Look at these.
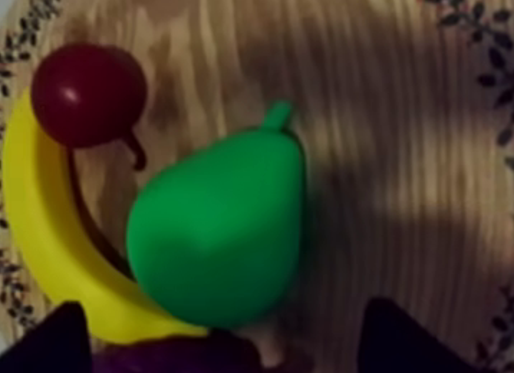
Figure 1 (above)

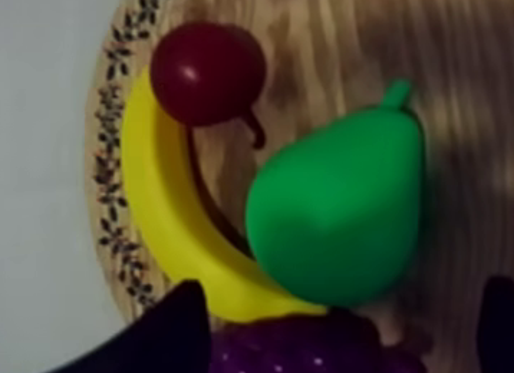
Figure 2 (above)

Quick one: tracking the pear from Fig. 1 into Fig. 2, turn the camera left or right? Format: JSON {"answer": "right"}
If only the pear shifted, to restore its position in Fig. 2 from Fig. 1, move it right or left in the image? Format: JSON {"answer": "right"}
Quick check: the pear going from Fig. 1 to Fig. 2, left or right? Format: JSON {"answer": "right"}
